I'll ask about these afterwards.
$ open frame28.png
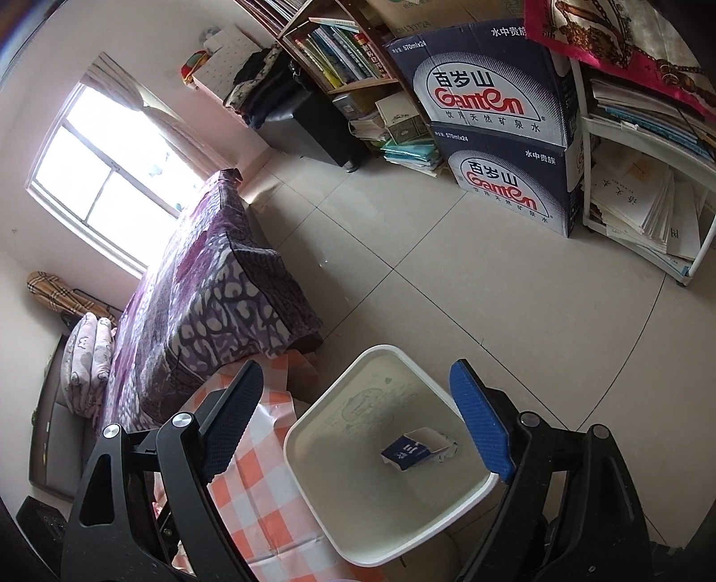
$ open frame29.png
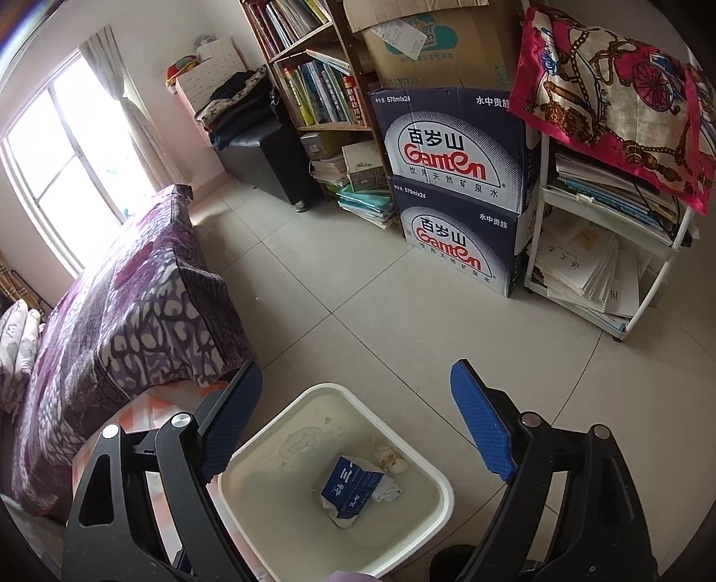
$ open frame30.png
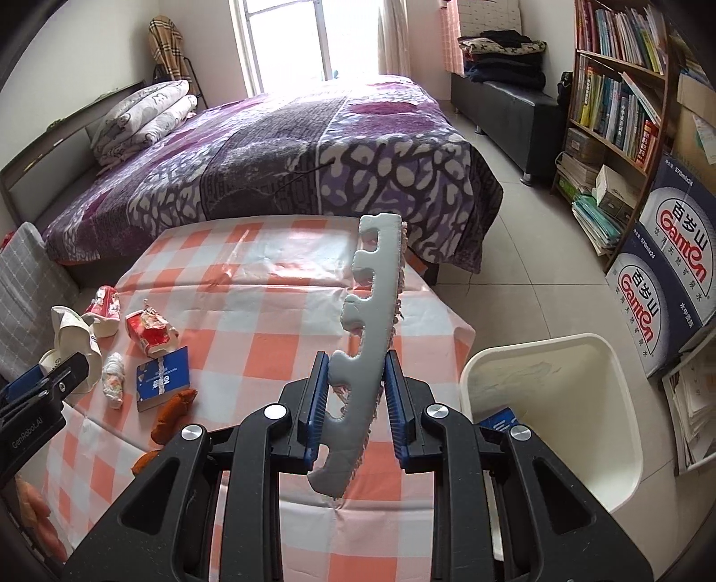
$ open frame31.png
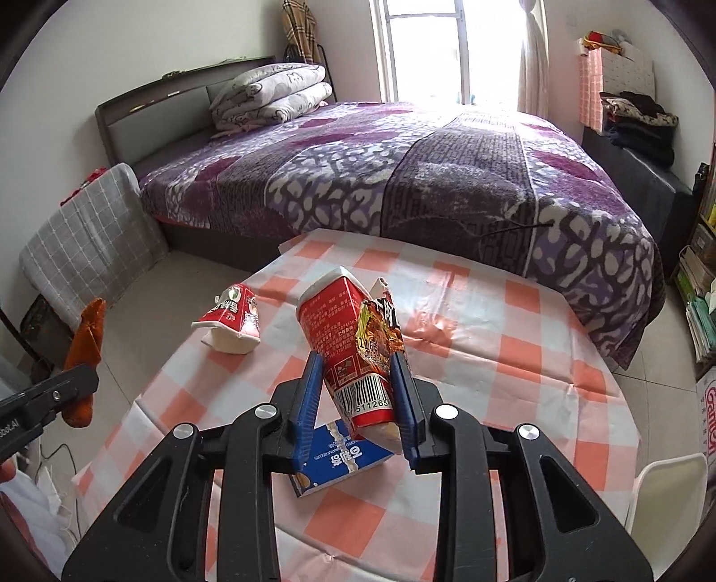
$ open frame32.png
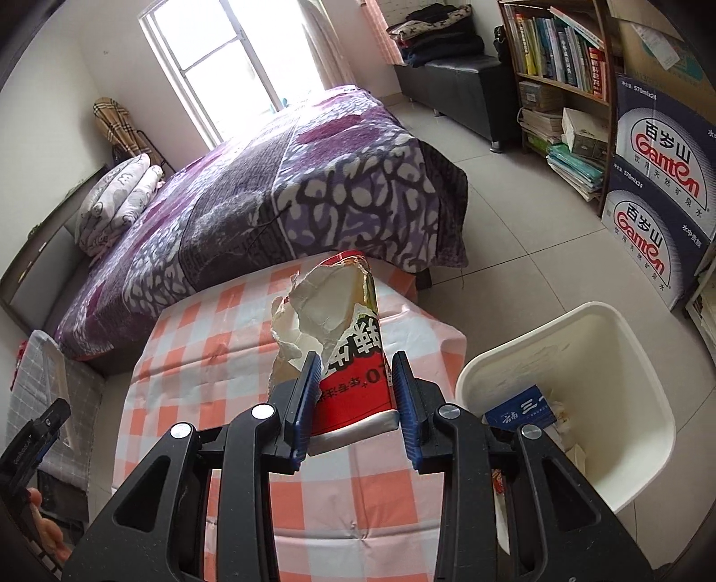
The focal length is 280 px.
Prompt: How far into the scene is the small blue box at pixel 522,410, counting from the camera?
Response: 35.6 cm

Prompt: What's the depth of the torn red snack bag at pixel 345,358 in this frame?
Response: 10.3 cm

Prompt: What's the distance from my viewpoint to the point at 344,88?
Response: 126.7 cm

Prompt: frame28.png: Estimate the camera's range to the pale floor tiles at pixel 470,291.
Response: 58.5 cm

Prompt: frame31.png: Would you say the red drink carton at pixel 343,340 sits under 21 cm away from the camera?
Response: yes

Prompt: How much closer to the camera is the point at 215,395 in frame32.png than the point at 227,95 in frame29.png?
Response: 87.2 cm

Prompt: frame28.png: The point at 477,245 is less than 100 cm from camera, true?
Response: yes

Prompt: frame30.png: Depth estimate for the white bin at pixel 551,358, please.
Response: 27.4 cm

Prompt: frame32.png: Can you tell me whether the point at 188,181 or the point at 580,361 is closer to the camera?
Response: the point at 580,361

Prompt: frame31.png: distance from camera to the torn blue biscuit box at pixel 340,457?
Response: 21.3 cm

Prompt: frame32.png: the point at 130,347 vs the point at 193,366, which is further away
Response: the point at 130,347

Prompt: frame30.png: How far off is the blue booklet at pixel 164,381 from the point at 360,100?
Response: 86.5 cm

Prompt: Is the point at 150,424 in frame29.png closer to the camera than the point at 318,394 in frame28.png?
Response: yes

